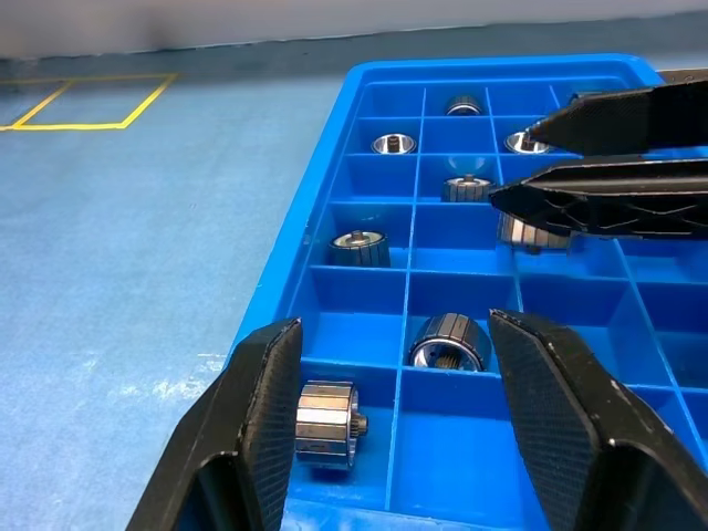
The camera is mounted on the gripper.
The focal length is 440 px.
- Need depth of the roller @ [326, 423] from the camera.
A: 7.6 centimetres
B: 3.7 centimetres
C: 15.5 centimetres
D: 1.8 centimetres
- C
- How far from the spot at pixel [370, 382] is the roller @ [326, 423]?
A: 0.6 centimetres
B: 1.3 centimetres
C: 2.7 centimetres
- C
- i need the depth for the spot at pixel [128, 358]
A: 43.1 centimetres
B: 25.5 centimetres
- B
